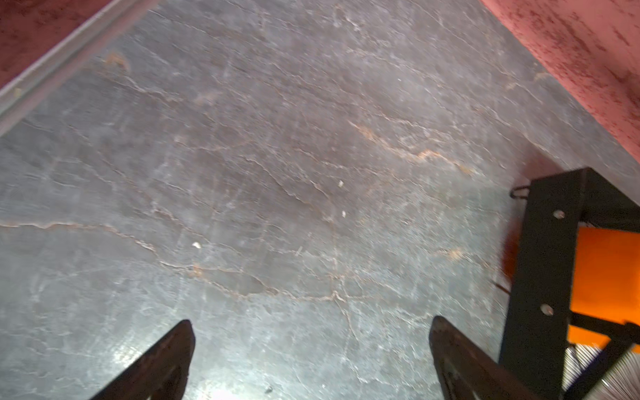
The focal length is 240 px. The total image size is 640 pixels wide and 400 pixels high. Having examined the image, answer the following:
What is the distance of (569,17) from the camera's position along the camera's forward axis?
35.4cm

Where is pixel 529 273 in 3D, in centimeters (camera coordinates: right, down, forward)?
(21.8, 7.1, 25.7)

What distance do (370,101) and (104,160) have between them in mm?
257

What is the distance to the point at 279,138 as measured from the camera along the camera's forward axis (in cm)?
23.1

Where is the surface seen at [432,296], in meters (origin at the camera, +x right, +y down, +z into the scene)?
(0.120, 0.096, 0.260)

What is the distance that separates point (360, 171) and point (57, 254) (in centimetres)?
25.6

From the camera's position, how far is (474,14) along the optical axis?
13.94 inches

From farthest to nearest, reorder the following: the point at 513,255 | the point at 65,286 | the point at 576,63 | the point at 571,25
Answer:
the point at 576,63 → the point at 571,25 → the point at 513,255 → the point at 65,286

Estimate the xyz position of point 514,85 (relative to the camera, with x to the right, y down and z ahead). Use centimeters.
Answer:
(28.6, -15.9, 35.8)

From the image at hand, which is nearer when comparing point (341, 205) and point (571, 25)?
point (341, 205)

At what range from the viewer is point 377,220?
0.25 m

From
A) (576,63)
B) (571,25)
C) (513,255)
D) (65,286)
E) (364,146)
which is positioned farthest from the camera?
(576,63)

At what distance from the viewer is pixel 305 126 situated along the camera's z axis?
0.24m

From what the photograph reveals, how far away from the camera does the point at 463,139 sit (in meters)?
0.31

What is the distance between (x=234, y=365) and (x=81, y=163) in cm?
19.0

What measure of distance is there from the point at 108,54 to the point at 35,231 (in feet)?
0.47

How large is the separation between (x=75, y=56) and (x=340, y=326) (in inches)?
12.62

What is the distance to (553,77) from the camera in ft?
1.28

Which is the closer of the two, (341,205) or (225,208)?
(225,208)

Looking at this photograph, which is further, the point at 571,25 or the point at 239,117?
the point at 571,25

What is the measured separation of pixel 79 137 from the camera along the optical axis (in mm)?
179

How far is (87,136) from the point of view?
18.1 centimetres

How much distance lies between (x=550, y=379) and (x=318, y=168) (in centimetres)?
26.1
